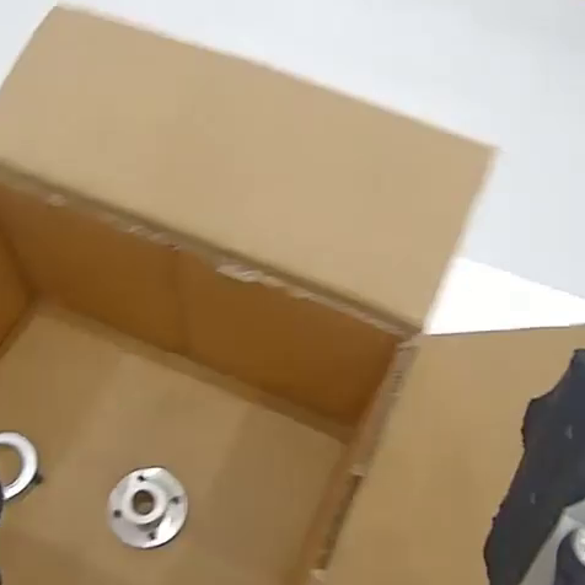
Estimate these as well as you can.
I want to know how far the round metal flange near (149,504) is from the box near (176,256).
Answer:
18.4 cm
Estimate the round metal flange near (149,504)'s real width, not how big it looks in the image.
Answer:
5.6 cm
